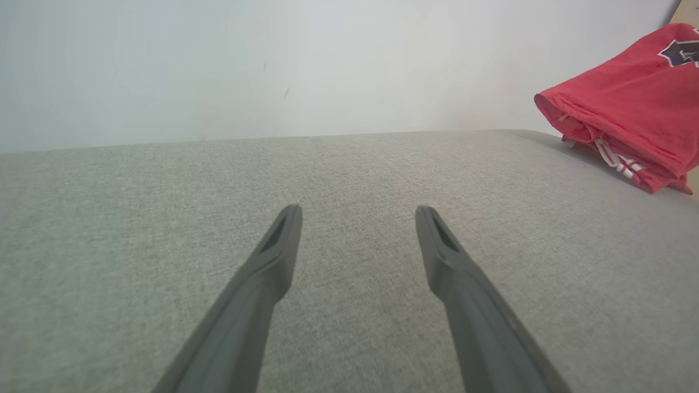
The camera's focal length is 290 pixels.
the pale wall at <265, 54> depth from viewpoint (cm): 41
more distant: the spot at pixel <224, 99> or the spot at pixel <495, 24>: spot at pixel <495, 24>
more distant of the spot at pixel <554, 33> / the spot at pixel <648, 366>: spot at pixel <554, 33>
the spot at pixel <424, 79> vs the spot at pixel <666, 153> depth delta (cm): 27
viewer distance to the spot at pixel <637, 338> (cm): 12
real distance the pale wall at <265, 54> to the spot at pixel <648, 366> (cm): 48
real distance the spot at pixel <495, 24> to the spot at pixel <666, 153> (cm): 43
